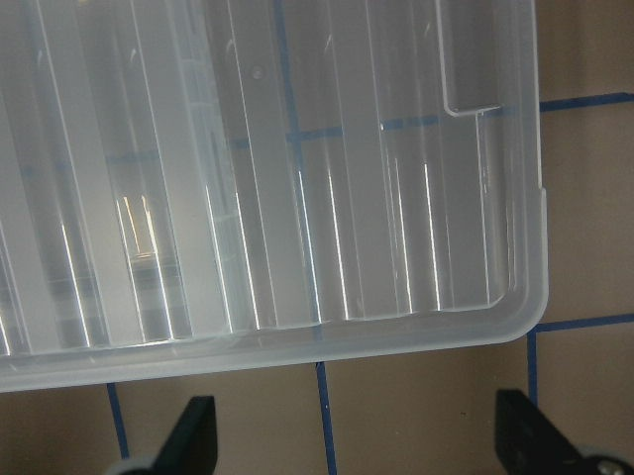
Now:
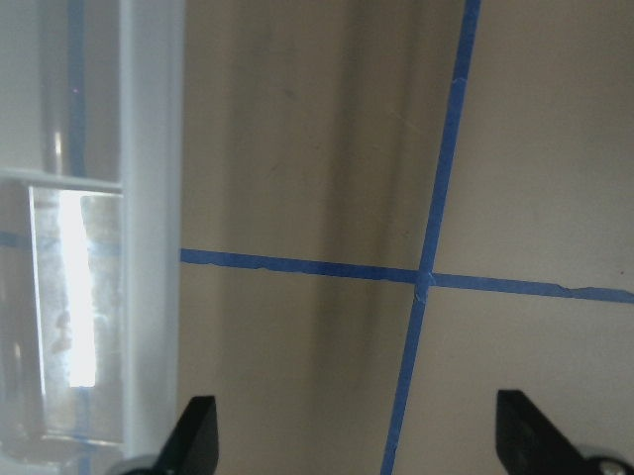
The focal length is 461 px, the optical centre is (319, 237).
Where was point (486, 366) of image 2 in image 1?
[587, 167]
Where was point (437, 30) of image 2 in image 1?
out of view
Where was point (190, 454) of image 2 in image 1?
on the gripper
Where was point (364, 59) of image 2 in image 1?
out of view
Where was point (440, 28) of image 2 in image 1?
out of view
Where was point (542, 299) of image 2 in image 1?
[616, 106]
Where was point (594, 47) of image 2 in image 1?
out of view
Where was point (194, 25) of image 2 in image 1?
out of view
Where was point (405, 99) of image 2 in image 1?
out of view
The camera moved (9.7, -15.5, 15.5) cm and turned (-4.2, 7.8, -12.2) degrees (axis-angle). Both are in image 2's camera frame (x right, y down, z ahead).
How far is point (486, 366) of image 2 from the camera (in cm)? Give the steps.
In image 1: (587, 167)
Lens distortion: small
Without the rotation = (587, 167) rotated by (4.2, -7.8, 12.2) degrees = (522, 187)
Parallax in y = 187 − 366 = -179 px
Pixels from centre = 187 − 237 = -50 px
Depth = (focal length × move down − pixels from centre × move ahead) ÷ parallax = (461 × (-15.5) − (-50) × 15.5) ÷ (-179) = (-7145.5 − (-775)) ÷ (-179) = -6370.5 ÷ (-179) = 35.6 cm
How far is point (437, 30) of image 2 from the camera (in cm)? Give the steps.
In image 1: out of view, so can't triangulate
Depth by eye ≈ 28.9 cm
